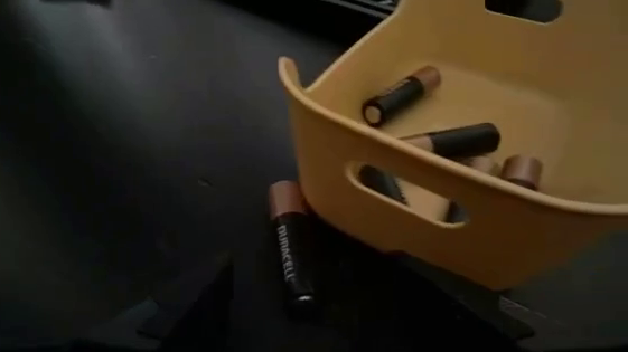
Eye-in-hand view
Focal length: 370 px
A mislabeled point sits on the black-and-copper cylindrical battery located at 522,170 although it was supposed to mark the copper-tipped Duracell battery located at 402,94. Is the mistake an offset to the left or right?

Right.

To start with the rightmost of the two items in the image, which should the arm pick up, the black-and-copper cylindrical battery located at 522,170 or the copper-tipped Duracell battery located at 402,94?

The black-and-copper cylindrical battery.

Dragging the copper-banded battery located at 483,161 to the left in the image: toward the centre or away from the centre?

Toward the centre.

